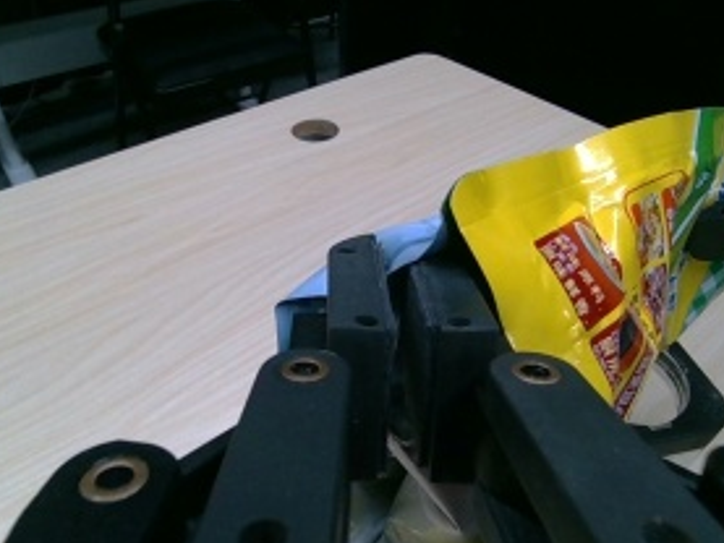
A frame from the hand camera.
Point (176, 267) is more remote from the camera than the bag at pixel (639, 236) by 28 centimetres.
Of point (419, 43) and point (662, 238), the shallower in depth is point (662, 238).
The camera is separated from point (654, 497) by 5 centimetres.
